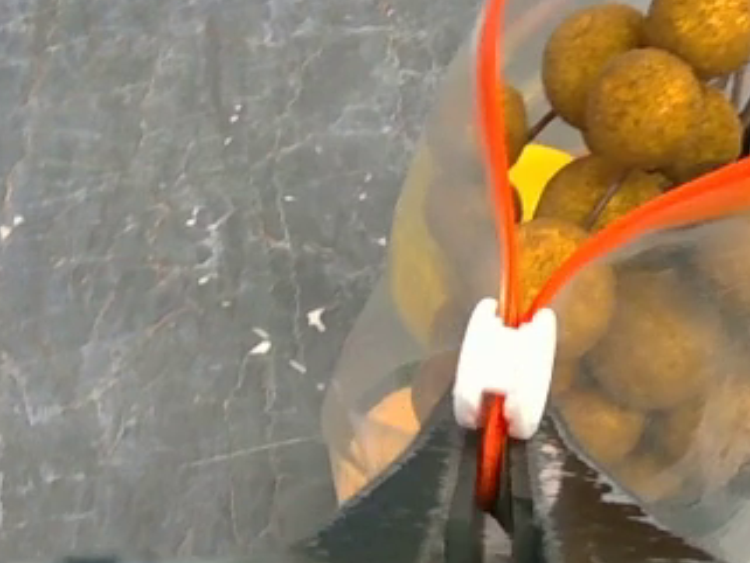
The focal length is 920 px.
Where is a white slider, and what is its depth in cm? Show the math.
Position in the image: (505, 367)
Opposite edges: (460, 361), (549, 376)
Size in the image = √((549 − 460)² + (376 − 361)²) = 90 px
True size ≈ 1.1 cm
Distance = focal length × true size ÷ size in the image = 920 × 1.1 ÷ 90 = 11.2 cm
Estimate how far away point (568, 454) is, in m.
0.11
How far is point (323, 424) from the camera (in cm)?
34.9
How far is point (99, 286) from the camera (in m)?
0.38
